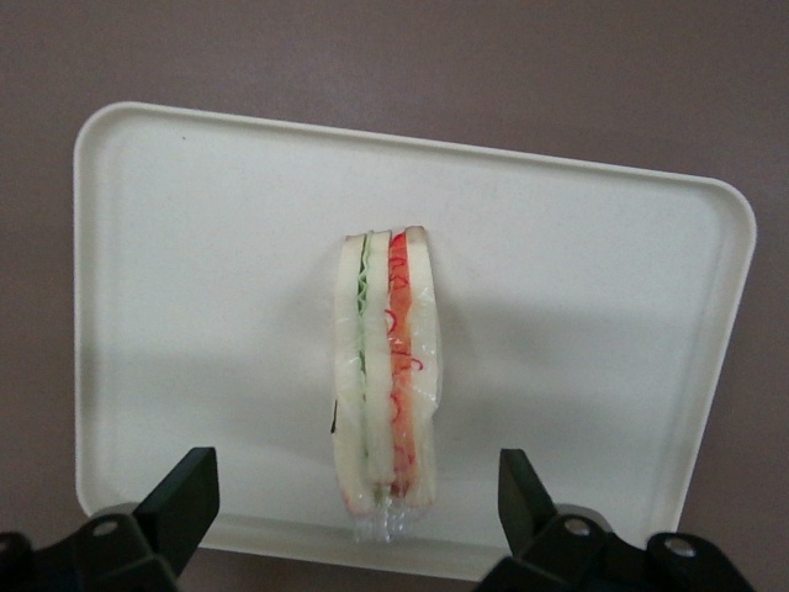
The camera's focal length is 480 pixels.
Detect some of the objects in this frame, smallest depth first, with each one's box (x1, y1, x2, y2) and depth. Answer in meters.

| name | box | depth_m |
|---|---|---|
| wrapped sandwich | [332, 227, 441, 540] | 0.219 |
| white plastic tray | [74, 104, 756, 578] | 0.279 |

